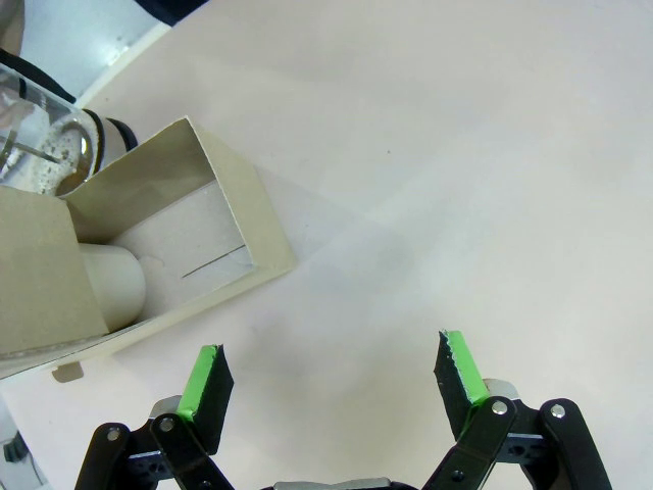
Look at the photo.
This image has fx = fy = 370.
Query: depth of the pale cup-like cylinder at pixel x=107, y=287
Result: Looks like 204 millimeters.
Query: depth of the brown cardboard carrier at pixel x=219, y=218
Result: Looks like 257 millimeters.
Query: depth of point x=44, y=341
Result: Looks like 121 millimeters.
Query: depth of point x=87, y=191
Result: Looks like 179 millimeters.
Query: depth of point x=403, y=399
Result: Looks like 230 millimeters.
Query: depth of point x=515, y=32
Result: Looks like 238 millimeters.
